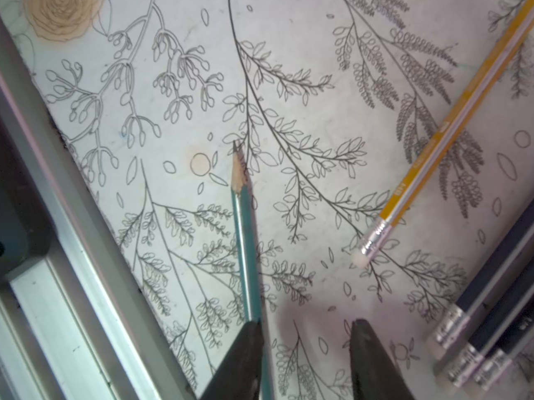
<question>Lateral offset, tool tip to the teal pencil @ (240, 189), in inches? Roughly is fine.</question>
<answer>1 inch to the left, more or less.</answer>
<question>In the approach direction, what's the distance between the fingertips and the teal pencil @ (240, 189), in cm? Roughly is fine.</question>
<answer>Approx. 4 centimetres.</answer>
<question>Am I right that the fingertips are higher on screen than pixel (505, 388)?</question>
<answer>Yes.</answer>
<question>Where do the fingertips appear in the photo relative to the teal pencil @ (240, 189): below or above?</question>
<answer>The fingertips appear below the teal pencil @ (240, 189) in the photo.</answer>
